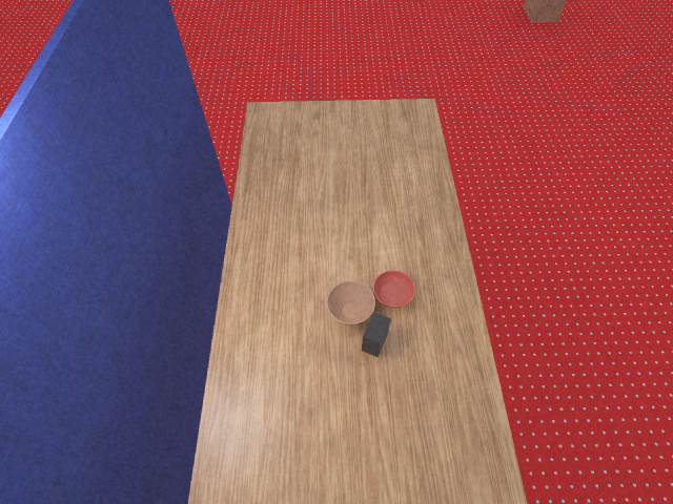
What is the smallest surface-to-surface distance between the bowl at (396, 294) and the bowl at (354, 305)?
1.0 centimetres.
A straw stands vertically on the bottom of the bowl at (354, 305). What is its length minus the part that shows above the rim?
4.7 centimetres.
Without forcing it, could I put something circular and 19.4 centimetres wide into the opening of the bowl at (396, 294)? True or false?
False.
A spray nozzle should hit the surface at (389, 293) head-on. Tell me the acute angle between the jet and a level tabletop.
90 degrees.
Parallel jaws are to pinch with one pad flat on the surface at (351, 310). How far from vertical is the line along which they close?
1 degree.
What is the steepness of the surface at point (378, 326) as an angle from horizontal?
0 degrees.
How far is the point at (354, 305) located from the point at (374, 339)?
15.6 centimetres.
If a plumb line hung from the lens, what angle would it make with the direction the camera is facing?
34 degrees.
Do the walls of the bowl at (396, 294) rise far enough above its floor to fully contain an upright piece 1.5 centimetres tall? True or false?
True.
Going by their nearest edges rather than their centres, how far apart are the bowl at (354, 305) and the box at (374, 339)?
0.9 centimetres.
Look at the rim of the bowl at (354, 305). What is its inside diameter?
11.3 centimetres.
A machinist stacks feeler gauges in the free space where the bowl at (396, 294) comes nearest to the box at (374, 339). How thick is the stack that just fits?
5.2 centimetres.
